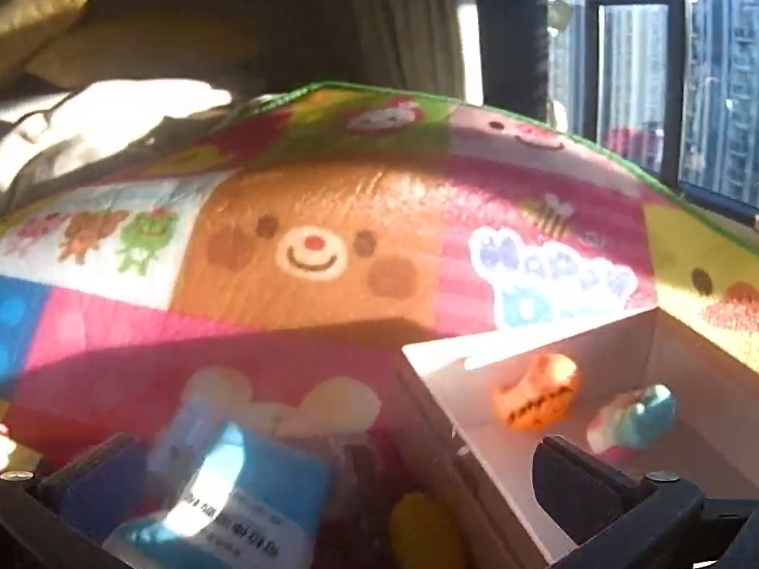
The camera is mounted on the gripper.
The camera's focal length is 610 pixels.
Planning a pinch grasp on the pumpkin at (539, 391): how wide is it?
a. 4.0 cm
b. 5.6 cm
b.
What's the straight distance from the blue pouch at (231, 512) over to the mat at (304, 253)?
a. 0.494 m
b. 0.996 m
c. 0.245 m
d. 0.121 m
c.
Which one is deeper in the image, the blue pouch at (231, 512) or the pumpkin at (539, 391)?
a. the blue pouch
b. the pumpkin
b.
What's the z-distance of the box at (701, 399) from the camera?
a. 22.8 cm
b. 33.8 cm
b.
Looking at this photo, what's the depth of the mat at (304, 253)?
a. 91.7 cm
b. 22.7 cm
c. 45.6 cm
c.
